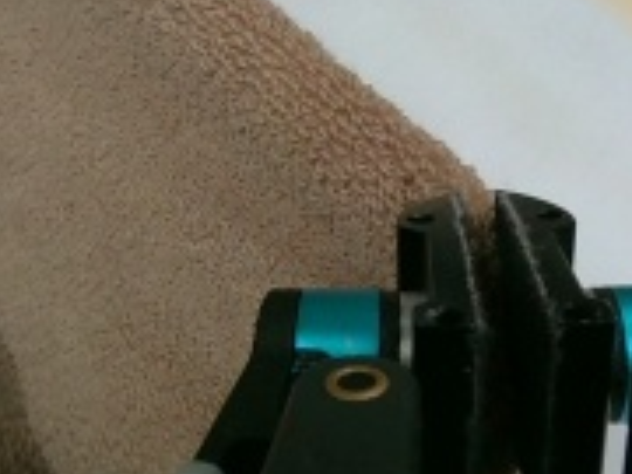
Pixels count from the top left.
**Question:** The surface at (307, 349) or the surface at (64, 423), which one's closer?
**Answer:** surface at (307, 349)

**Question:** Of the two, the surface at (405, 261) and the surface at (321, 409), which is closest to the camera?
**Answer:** surface at (321, 409)

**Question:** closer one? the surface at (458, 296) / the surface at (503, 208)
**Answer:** surface at (458, 296)

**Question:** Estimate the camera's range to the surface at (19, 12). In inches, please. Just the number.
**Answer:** 7.7

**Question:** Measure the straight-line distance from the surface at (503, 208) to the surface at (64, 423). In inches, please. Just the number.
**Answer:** 4.6

